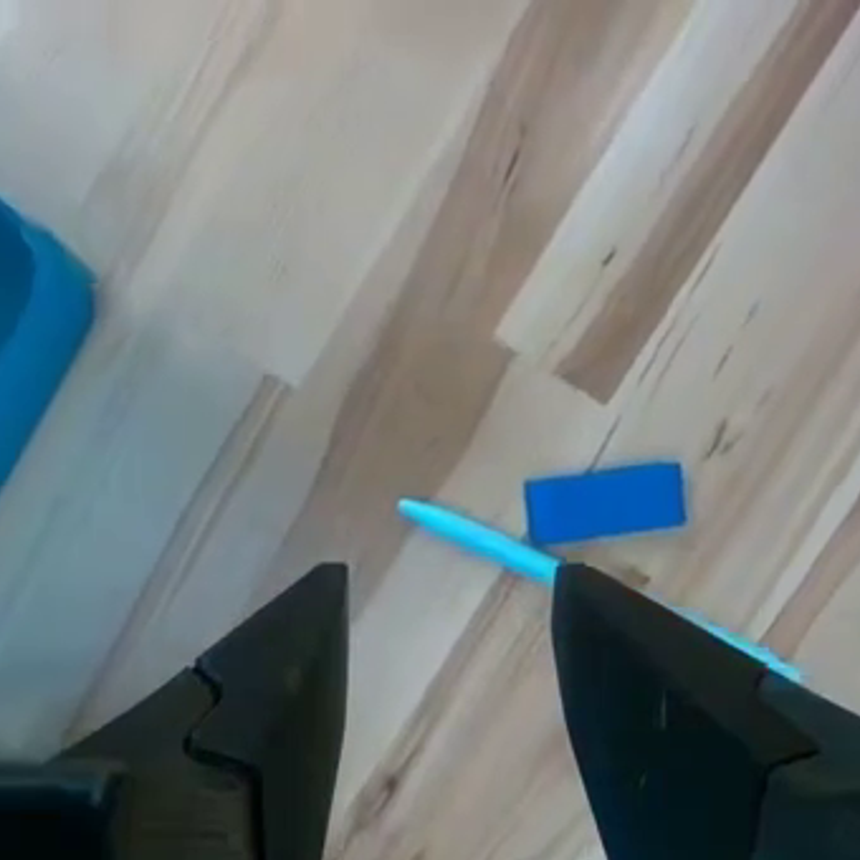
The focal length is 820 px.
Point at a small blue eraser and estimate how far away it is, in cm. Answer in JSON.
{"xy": [623, 502], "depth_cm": 26.9}
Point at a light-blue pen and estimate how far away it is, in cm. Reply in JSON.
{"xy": [431, 517], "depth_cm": 26.8}
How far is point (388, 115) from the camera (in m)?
0.259
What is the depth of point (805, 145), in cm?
26.0
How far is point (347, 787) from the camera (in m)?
0.283
